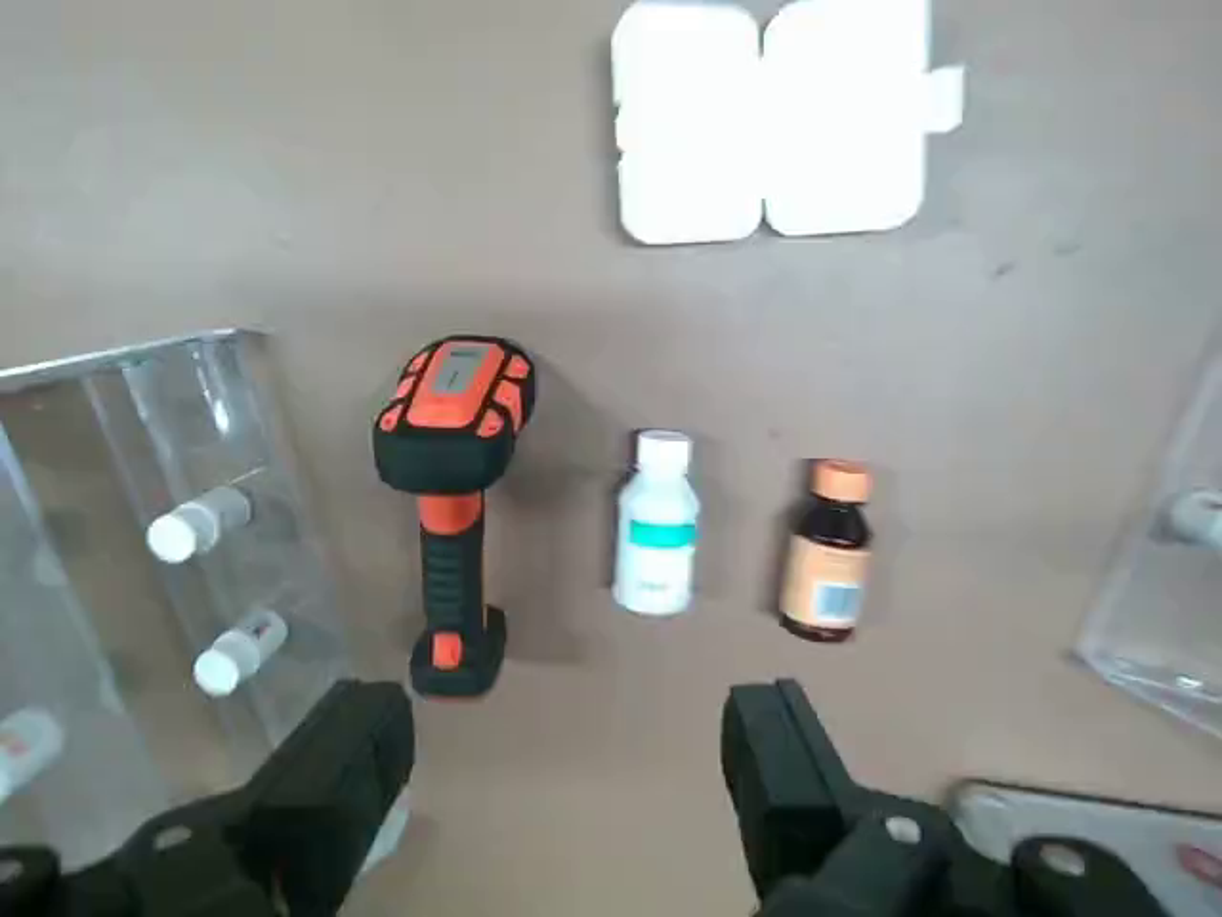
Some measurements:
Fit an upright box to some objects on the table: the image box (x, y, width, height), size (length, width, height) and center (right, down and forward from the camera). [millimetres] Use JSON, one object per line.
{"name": "orange black barcode scanner", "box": [372, 334, 165, 363], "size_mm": [183, 65, 100], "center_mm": [-79, 30, 403]}
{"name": "brown bottle", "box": [781, 460, 92, 182], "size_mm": [99, 41, 43], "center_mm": [123, 48, 423]}

